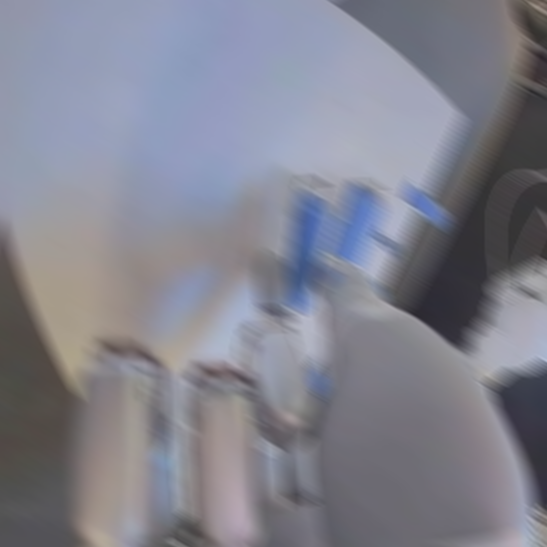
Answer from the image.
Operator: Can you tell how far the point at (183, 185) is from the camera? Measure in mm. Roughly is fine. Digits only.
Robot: 101
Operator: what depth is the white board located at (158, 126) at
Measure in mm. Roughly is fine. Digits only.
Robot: 84
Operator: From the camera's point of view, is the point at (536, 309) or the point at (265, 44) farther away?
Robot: point at (536, 309)
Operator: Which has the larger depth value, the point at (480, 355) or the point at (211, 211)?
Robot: point at (480, 355)
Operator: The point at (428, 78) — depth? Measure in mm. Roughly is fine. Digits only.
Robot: 178
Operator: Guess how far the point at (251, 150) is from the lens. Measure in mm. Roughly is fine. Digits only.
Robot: 114
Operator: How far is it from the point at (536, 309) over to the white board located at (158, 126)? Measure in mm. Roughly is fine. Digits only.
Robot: 416
